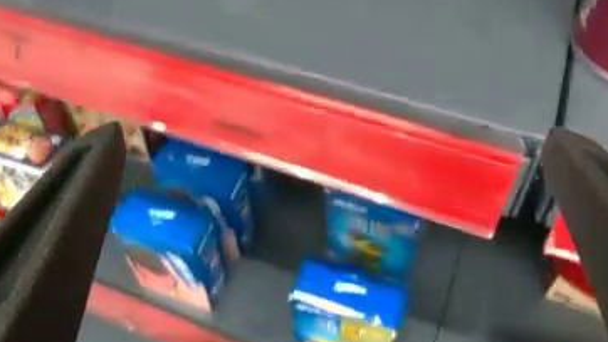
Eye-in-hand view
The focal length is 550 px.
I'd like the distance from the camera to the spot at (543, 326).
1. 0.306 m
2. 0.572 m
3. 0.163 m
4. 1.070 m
2
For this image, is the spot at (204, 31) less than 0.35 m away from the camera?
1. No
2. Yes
2
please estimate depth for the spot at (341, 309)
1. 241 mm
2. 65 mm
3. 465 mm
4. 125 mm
3
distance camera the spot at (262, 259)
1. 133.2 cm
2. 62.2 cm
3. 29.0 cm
2
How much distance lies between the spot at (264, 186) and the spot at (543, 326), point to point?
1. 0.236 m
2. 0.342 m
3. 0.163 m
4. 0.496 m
2
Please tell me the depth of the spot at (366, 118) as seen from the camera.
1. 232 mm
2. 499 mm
1
